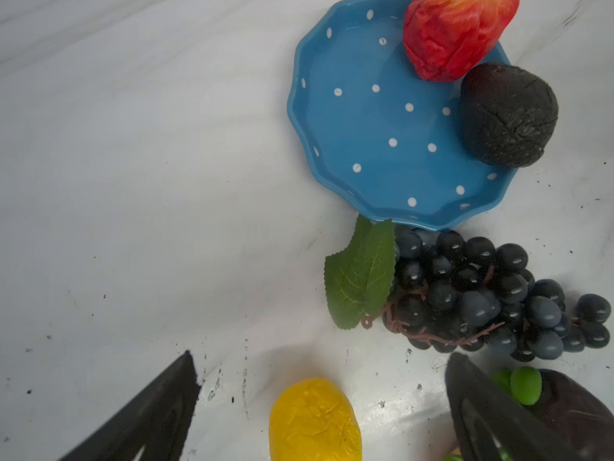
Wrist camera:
aim check on the fruit bowl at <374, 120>, tolerance 3.2 cm
Return a boolean.
Answer:
False
aim check on the small wrinkled yellow fruit, tolerance 3.4 cm
Return a boolean.
Answer:
False
Lateral offset direction of the apple relative to the TCP: left or right?
Answer:
Right.
How big a vertical shift, in the end effector's frame, aims the gripper at the apple in cm? Roughly is fine.
Answer:
12 cm up.
Should the TCP slide left or right to align with the blackish avocado at <508, 109>?
Answer:
Right.
